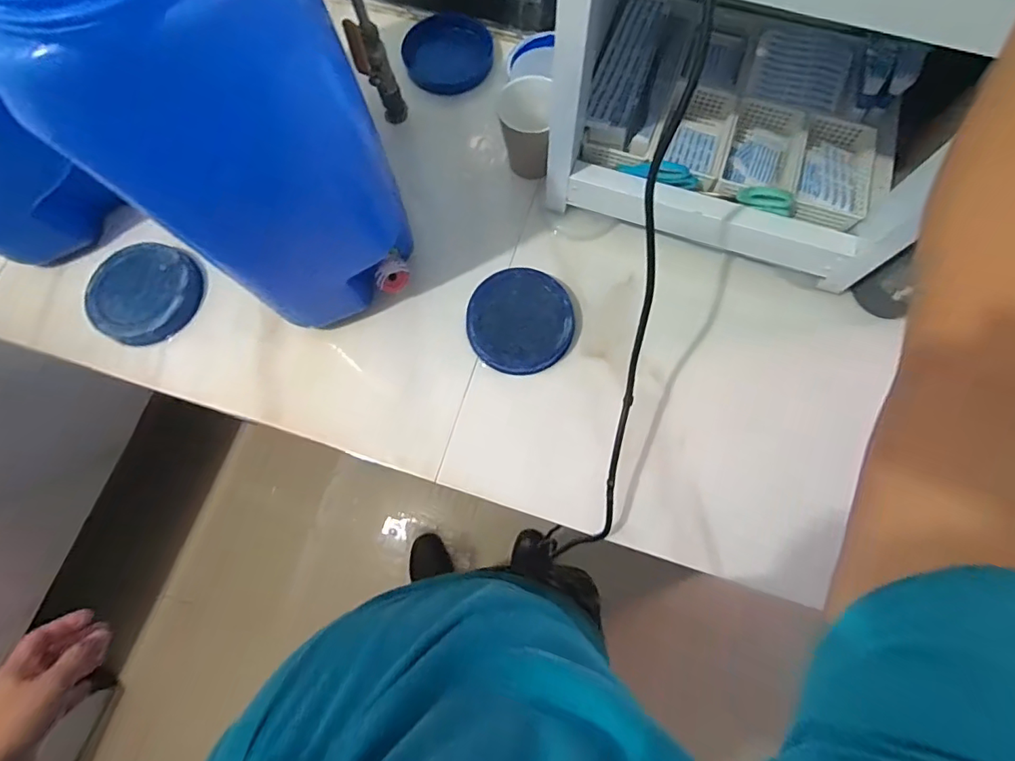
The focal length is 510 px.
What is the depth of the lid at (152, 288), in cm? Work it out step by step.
Edges: (84, 293), (205, 293)
True span ≈ 14.2 cm
Span in the image = 205 - 84 = 121 px
Distance from the camera = focal length * true span / span in the image = 510 * 14.2 / 121 = 59.9 cm
